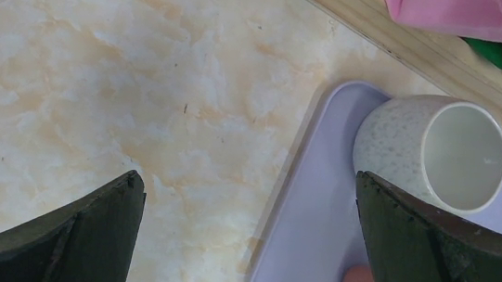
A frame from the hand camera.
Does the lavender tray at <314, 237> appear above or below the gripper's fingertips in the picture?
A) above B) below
B)

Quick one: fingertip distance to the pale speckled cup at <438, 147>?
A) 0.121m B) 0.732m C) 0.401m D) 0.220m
D)

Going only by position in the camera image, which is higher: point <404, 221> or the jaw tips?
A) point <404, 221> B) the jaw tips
B)

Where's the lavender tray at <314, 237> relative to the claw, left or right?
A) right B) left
A)

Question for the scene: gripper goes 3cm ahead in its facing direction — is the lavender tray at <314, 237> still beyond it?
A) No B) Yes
B)

